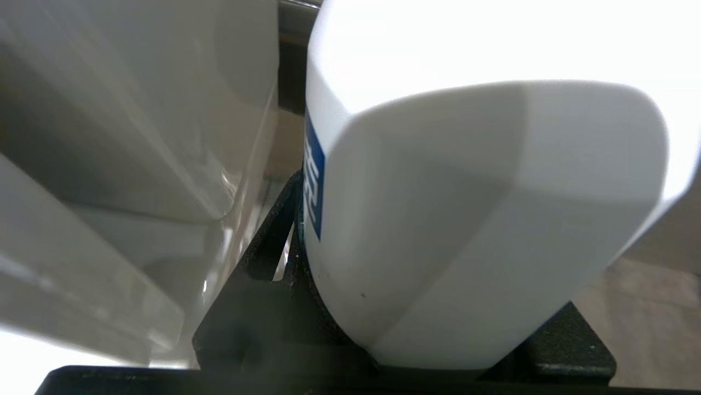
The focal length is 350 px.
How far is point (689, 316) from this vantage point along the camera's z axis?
695 mm

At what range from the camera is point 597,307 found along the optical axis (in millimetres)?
671

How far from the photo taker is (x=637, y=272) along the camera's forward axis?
2.377 ft

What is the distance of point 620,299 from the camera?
68.7 centimetres

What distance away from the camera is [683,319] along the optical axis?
2.265 ft

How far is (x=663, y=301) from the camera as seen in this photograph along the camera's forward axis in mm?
702

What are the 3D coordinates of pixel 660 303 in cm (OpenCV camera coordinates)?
(62.7, 21.5, 69.9)

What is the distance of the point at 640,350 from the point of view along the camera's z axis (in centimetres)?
64.4

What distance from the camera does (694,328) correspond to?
2.247ft

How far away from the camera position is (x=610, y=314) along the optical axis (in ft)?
2.19
